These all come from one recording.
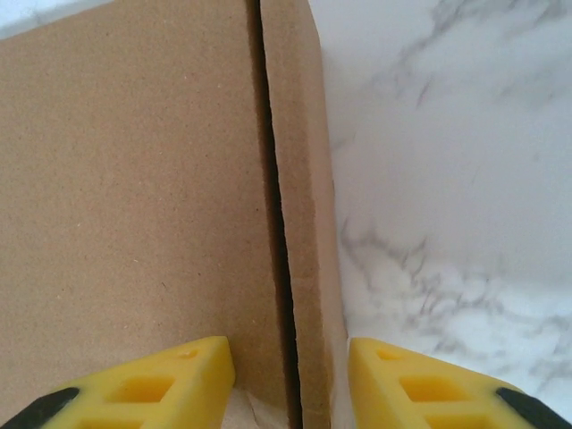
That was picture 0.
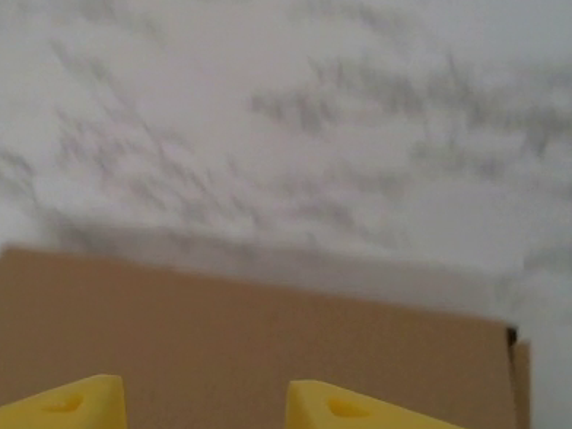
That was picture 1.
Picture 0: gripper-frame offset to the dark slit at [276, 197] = Left 0 cm, up 4 cm, forward 1 cm
